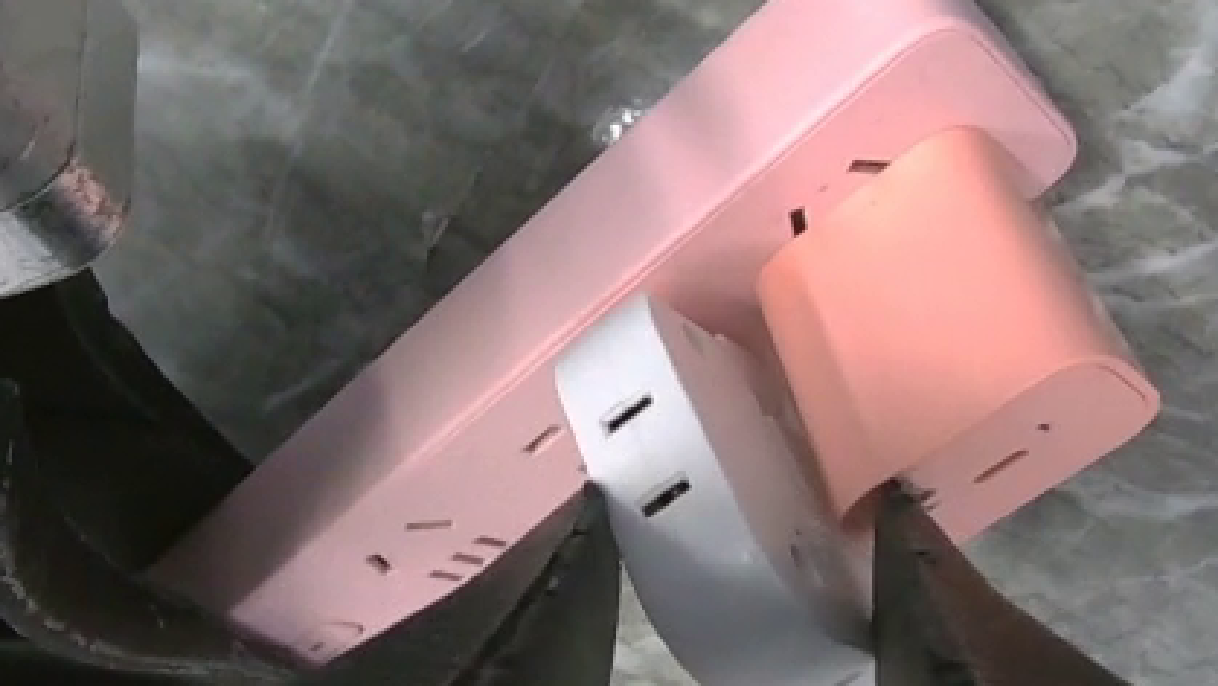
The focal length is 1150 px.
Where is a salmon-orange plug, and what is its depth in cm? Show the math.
Pixel: (952, 350)
Edge pixels: (846, 201), (1026, 500)
Span in pixels = √((1026 − 846)² + (500 − 201)²) = 349 px
True span ≈ 5.0 cm
Depth = focal length × true span ÷ span in pixels = 1150 × 5.0 ÷ 349 = 16.5 cm
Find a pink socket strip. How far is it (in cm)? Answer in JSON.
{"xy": [457, 449], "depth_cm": 18.1}
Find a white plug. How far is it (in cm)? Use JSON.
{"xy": [707, 556], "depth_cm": 13.3}
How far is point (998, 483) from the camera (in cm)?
15.8
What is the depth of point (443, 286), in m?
0.225
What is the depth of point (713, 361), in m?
0.154
